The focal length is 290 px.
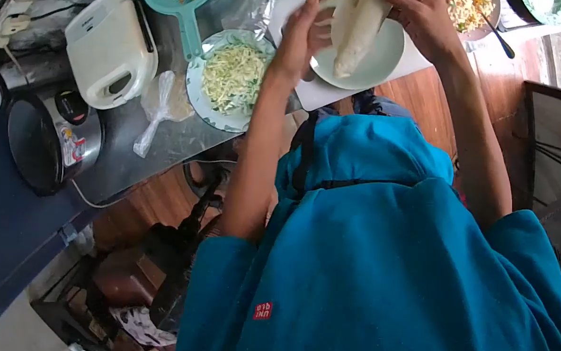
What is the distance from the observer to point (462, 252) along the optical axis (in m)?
0.230

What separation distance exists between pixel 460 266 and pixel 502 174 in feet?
0.553

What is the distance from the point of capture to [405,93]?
1.306m

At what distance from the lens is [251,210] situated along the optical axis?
379 millimetres

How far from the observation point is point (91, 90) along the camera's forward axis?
543 millimetres

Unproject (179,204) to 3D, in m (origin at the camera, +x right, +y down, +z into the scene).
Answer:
(-0.615, 0.183, 1.698)

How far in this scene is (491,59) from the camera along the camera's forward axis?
113.1cm

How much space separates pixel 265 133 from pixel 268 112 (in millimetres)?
27

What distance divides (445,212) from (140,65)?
1.960 feet

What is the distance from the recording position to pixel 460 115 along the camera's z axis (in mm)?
307

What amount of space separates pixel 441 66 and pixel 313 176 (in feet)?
0.828

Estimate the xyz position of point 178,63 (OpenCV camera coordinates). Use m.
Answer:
(-0.258, -0.272, 0.652)

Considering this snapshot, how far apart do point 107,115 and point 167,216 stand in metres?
1.269

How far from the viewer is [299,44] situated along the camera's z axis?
0.321m

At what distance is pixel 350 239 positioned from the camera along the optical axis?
30.0cm

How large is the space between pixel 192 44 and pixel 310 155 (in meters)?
0.306

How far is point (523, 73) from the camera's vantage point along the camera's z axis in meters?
1.091

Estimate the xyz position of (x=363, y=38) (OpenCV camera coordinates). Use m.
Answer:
(0.096, -0.159, 0.301)
